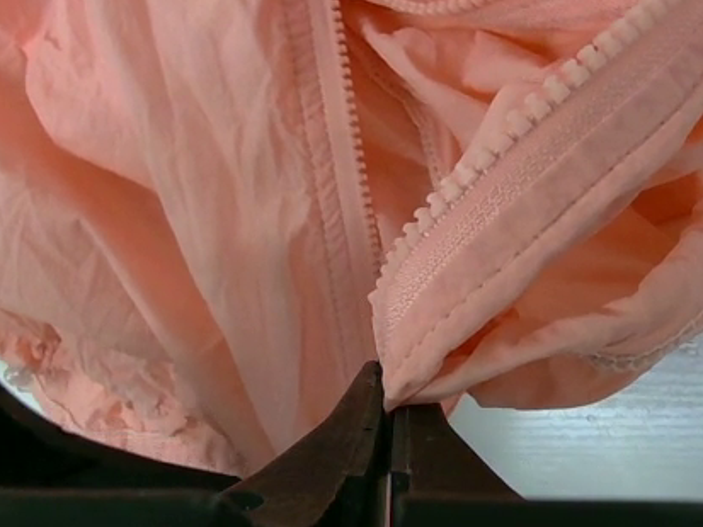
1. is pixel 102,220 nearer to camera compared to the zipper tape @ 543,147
No.
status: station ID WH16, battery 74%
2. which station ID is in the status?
The station ID is WH16.
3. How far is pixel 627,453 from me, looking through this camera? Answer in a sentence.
It's roughly 19.5 cm from the lens.
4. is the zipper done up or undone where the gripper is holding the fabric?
It's undone, with the two rows of teeth separated.
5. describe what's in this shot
A dark gripper is pinching the corner of a crumpled peach-pink zip-up garment lying on a pale surface.
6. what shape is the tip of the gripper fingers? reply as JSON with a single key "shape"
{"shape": "tapered point"}
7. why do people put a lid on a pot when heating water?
A lid traps heat and steam, so the water boils faster.
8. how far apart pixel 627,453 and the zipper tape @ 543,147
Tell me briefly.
About 12.1 cm apart.
